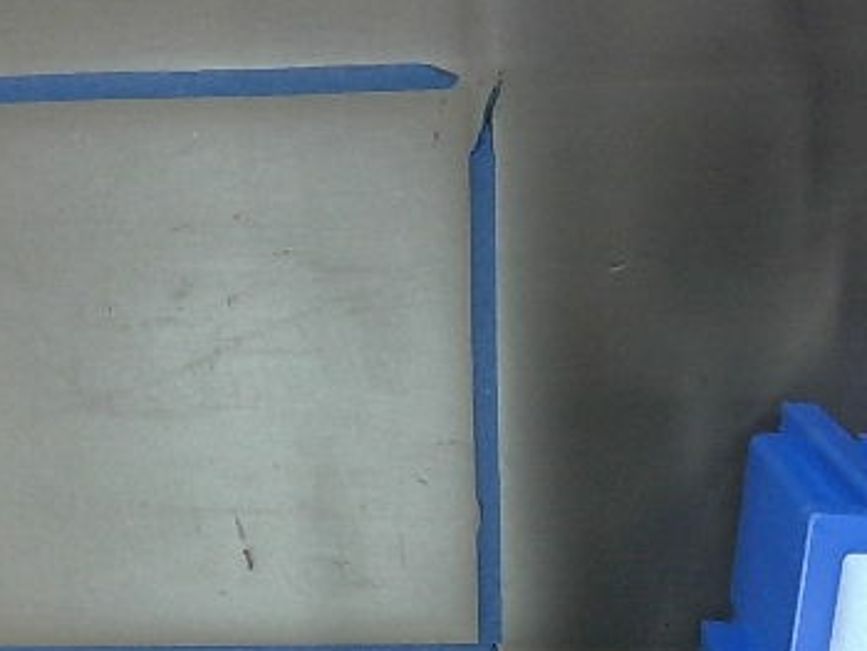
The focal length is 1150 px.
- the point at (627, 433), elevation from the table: 0 centimeters.
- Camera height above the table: 45 centimeters.
